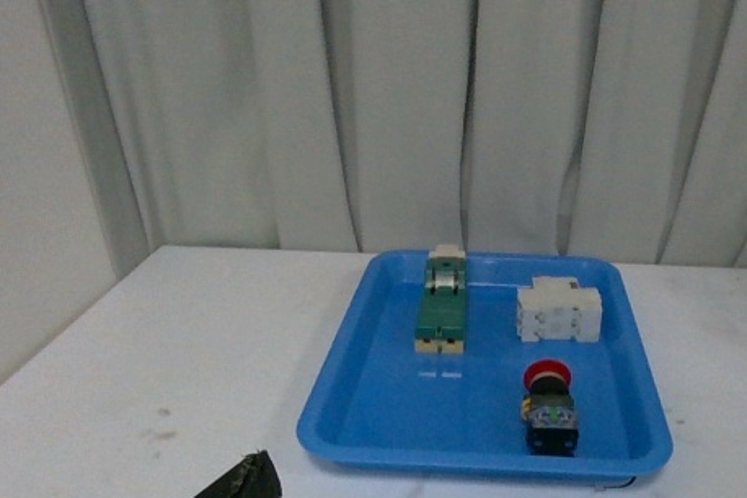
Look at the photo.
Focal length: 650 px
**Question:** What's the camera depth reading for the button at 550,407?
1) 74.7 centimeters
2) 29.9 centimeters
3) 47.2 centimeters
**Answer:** 3)

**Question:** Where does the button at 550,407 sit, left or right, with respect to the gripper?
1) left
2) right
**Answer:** 2)

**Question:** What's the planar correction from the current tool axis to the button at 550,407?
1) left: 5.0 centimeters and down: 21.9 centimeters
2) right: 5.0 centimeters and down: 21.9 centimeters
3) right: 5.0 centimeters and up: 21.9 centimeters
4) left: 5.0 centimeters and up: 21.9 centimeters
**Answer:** 2)

